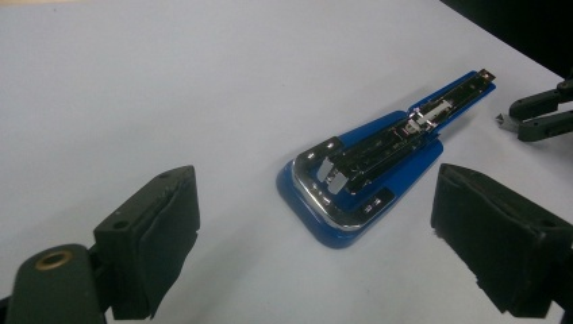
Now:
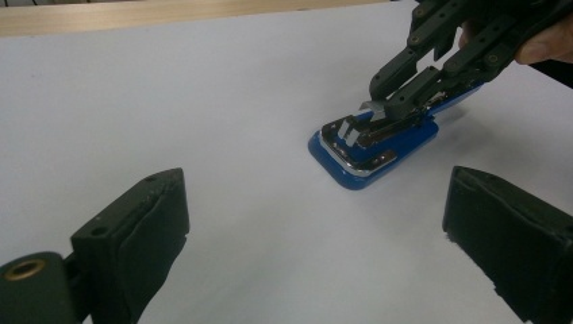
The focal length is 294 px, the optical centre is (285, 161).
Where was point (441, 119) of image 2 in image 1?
[446, 132]
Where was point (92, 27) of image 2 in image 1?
out of view
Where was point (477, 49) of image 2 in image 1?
moved
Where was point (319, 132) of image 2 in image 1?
[292, 164]
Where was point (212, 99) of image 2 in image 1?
[145, 114]
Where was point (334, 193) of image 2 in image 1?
[311, 257]
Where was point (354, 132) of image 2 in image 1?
[340, 177]
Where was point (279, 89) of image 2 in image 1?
[241, 96]
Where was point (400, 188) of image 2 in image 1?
[398, 238]
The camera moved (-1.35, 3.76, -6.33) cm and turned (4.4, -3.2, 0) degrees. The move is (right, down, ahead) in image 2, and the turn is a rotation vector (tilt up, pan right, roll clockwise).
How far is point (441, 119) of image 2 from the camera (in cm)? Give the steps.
In image 1: (446, 132)
Lens distortion: small
Corrected for the turn = (446, 132) rotated by (-4.4, 3.2, 0) degrees = (467, 154)
Disparity in y = 154 - 119 = 35 px
Pixels from centre = 154 - 161 = -7 px
Depth = (focal length · move down - pixels from centre · move ahead) / disparity = (294 · 3.76 - (-7) · (-6.33)) / 35 = (1105.44 - 44.31) / 35 = 1061.13 / 35 = 30.3 cm
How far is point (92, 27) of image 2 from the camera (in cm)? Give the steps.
In image 1: out of view, so can't triangulate
Estimated depth ≈ 30.1 cm
